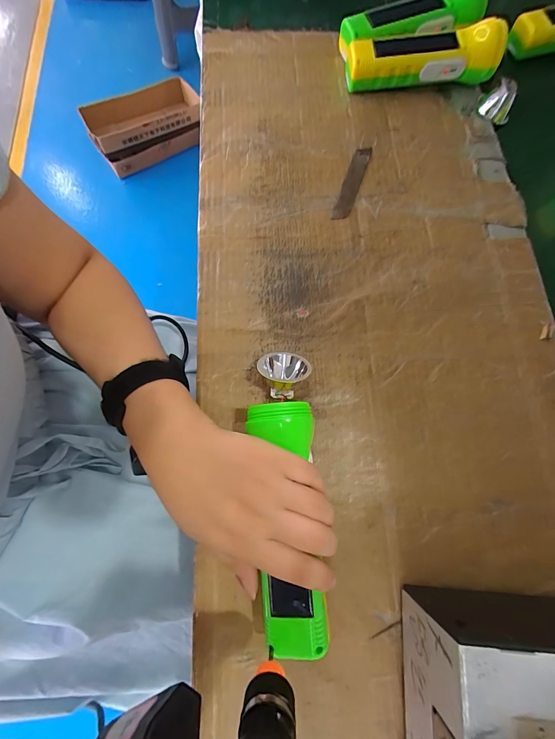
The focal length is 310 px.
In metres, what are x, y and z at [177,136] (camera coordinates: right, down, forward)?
(-0.365, -0.850, 1.144)

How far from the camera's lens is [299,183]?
1.119ft

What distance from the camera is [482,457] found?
0.865ft

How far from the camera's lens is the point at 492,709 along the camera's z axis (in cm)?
15.6

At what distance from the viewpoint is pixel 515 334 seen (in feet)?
0.973

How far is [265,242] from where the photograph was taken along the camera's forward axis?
0.317m

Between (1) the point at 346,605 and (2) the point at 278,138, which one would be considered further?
(2) the point at 278,138

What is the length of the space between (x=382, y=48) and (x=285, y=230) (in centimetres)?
27.1

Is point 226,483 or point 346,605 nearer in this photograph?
point 226,483

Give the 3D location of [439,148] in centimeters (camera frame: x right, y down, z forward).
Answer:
(18.9, -25.8, 36.5)

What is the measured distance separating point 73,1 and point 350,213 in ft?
7.164

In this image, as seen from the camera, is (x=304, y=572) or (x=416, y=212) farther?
(x=416, y=212)

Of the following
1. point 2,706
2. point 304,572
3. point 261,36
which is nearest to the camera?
point 304,572

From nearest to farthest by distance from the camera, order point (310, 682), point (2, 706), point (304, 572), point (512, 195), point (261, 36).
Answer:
point (304, 572) < point (310, 682) < point (2, 706) < point (512, 195) < point (261, 36)

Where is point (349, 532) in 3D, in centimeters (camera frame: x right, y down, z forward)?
(5.6, 12.8, 24.7)

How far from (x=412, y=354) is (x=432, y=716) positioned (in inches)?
9.60

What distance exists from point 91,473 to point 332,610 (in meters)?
0.237

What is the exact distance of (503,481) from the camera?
25.9 centimetres

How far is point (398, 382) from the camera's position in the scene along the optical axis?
0.920ft

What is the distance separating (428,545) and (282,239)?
0.302 meters

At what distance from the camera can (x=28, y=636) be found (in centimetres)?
25.7

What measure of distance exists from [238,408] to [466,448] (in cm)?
19.7

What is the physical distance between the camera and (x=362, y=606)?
0.767 feet
